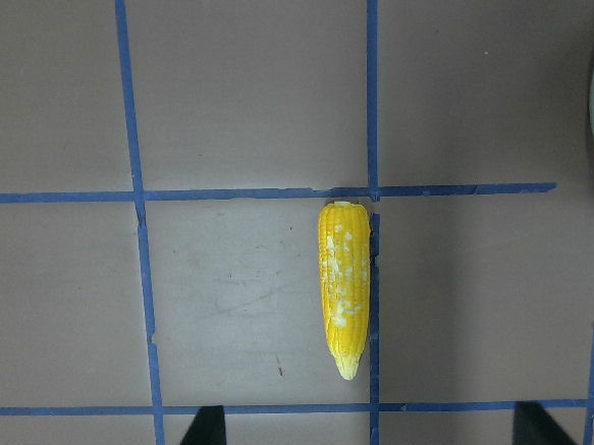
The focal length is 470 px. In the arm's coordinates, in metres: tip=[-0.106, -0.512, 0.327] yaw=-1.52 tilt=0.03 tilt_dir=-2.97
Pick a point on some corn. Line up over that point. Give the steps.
Corn: at (342, 228)
Going straight down, the gripper lands at: (343, 265)
Gap right in the image ≈ 0.000 m
Gap up in the image ≈ 0.035 m
Image right, in the arm's axes = (cos(yaw), sin(yaw)) = (cos(-1.52), sin(-1.52)) = (0.051, -0.999)
Image up, in the arm's axes = (-sin(yaw), cos(yaw)) = (0.999, 0.051)
Move = gap right · image right + gap up · image up = 0.000 · (0.051, -0.999) + 0.035 · (0.999, 0.051) = (0.035, 0.002) m
New position = tip + move = (-0.106, -0.512) + (0.035, 0.002) = (-0.071, -0.510) m
Distance to move = √(0.035² + 0.002²) = 0.035 m
Lined up already (within 0.02 m)? 0.035 ≥ 0.02, so no
